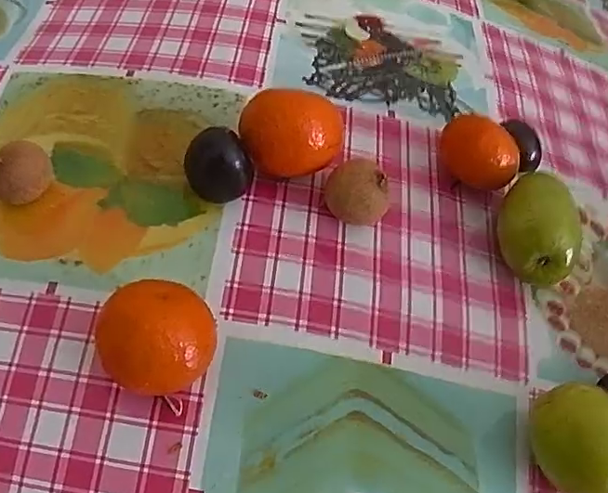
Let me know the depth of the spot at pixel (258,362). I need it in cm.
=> Looks like 18.7 centimetres.
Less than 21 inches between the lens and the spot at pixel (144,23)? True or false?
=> True
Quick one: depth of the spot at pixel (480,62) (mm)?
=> Depth: 315 millimetres.
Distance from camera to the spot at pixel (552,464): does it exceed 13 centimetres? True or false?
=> True
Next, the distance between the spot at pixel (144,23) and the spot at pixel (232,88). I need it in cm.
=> Looks like 6.9 centimetres.
